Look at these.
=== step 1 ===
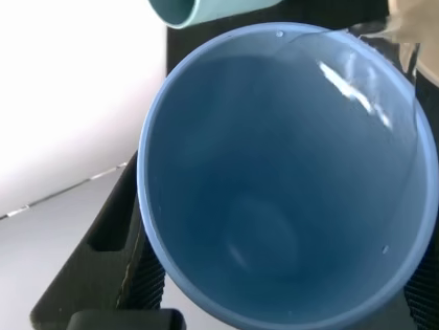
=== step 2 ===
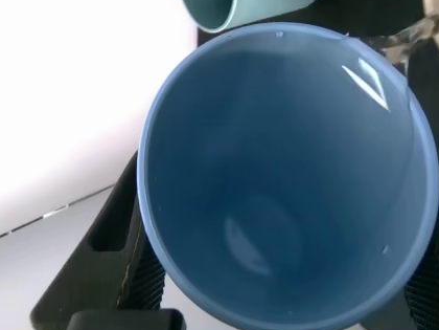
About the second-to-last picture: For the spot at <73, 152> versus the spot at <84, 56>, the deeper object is the spot at <73, 152>.
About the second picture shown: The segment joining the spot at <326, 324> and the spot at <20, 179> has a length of 479 millimetres.
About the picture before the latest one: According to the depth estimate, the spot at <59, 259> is 459 millimetres from the camera.
